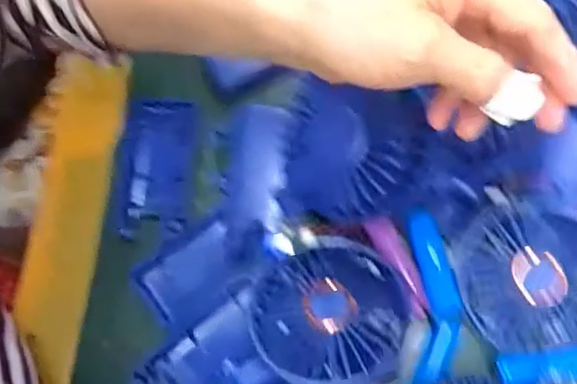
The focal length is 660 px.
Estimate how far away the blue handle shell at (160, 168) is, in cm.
43.2
